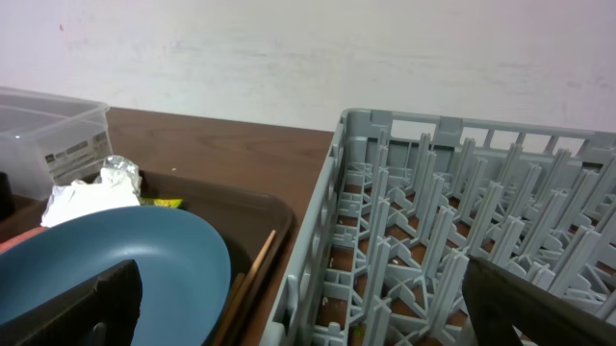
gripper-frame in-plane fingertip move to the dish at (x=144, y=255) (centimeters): 16.2 left, 13.6 down
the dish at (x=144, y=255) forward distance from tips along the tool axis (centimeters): 17.6
